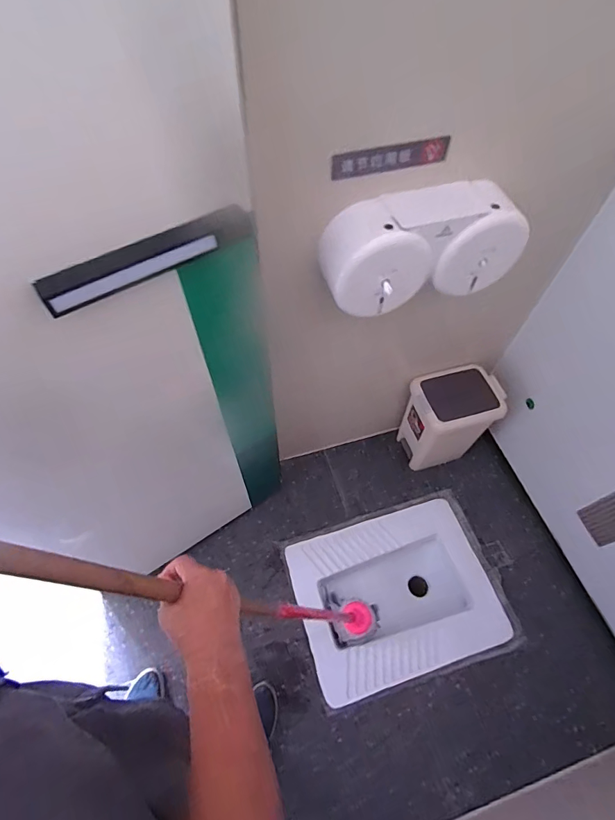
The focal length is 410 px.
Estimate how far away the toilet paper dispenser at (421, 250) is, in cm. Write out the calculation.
Opposite edges: (321, 270), (528, 222)
Real span ≈ 37.8 cm
Span in the image = √((528 − 321)² + (270 − 222)²) = 212 px
Depth = focal length × real span / span in the image = 410 × 37.8 / 212 = 73.1 cm
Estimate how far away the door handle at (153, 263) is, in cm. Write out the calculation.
Opposite edges: (42, 301), (251, 217)
Real span ≈ 25.9 cm
Span in the image = √((251 − 42)² + (301 − 217)²) = 225 px
Depth = focal length × real span / span in the image = 410 × 25.9 / 225 = 47.2 cm
